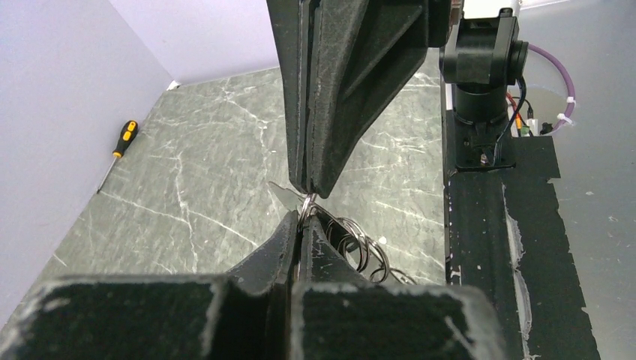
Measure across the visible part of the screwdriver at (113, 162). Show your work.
Actual size: about 18.7 cm
Opposite edges: (98, 193), (134, 121)
Size in the image = sqrt((134 - 98)^2 + (193 - 121)^2) = 80 px
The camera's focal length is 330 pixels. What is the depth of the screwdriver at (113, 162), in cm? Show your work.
Distance from the camera = focal length * actual size / size in the image = 330 * 18.7 / 80 = 77.1 cm
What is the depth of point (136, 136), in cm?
77.7
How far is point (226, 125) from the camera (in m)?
0.673
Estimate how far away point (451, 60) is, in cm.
36.8
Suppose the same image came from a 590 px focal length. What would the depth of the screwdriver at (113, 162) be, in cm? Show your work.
Distance from the camera = focal length * actual size / size in the image = 590 * 18.7 / 80 = 137.9 cm
